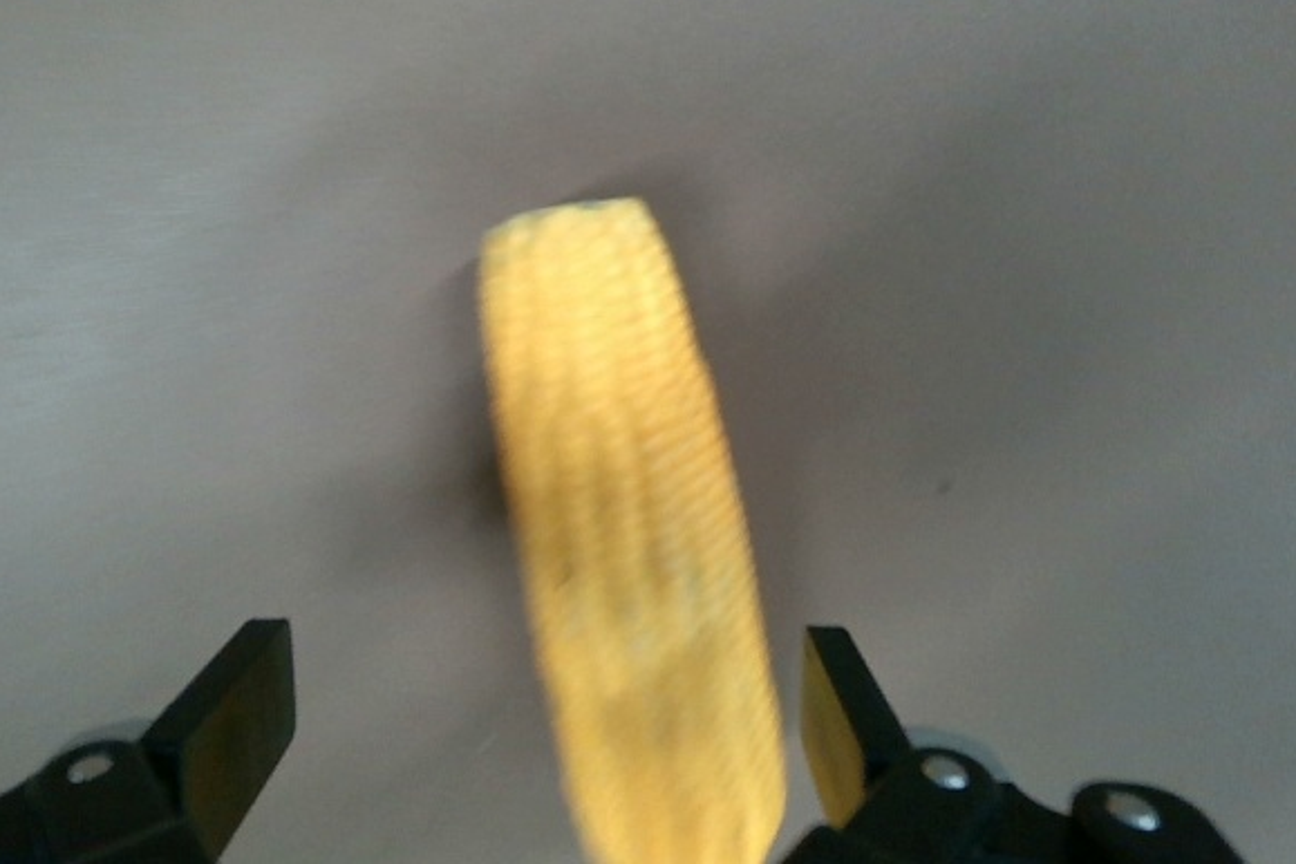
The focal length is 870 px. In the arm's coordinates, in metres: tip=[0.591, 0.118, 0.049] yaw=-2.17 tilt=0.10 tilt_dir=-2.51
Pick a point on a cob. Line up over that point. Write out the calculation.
Cob: pixel (630, 553)
Spot straight below the gripper: (551, 604)
Offset right in the picture: about 0.016 m
Offset up in the picture: about 0.012 m
Picture right, in the arm's axes = (cos(yaw), sin(yaw)) = (cos(-2.17), sin(-2.17)) = (-0.564, -0.826)
Picture up, in the arm's axes = (-sin(yaw), cos(yaw)) = (0.826, -0.564)
Move = offset right * picture right + offset up * picture up = 0.016 * (-0.564, -0.826) + 0.012 * (0.826, -0.564) = (0.001, -0.020) m
Target = tip + move = (0.591, 0.118) + (0.001, -0.020) = (0.592, 0.098) m
Length of the move = sqrt(0.001^2 + (-0.020)^2) = 0.02002 m
Lined up already (within 0.02 m)? 0.02002 >= 0.02, so no
